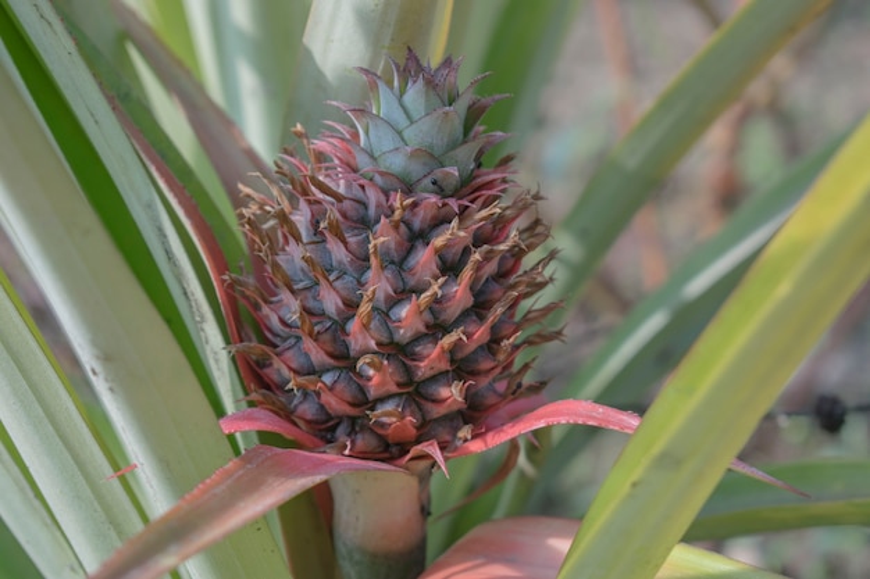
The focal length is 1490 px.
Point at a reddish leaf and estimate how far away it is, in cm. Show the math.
Location: (589, 420)
Endpoints: (448, 453), (806, 494)
Size in the image = √((806 - 448)² + (494 - 453)²) = 360 px
Actual size ≈ 12.0 cm
Distance from the camera = focal length · actual size / size in the image = 1490 · 12.0 / 360 = 49.7 cm
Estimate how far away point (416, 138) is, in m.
0.513
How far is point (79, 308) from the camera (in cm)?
44.7
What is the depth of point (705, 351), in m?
0.405
